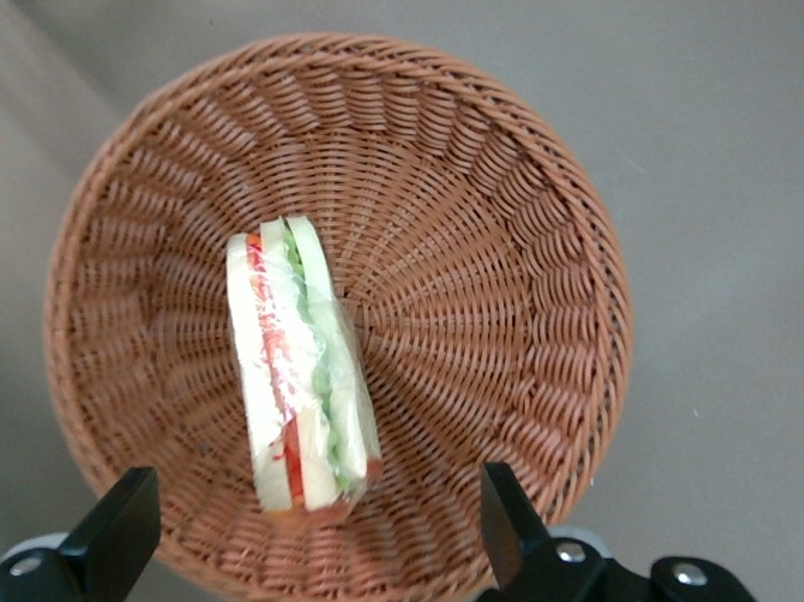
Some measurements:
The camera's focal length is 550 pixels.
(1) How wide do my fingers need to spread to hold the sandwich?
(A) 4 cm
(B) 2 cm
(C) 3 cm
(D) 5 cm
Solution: (D)
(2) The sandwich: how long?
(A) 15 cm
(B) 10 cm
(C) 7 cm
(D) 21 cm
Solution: (A)
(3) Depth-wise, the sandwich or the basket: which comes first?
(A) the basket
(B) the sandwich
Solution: (B)
